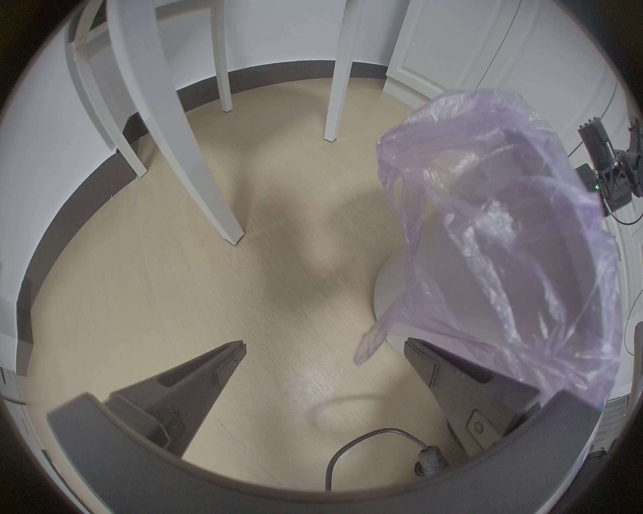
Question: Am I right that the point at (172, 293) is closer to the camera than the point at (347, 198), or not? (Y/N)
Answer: Y

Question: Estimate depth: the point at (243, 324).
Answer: approx. 8.5 in

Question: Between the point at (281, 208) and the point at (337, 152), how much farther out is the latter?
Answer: approx. 3.0 in

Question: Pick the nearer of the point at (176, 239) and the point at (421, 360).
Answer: the point at (421, 360)

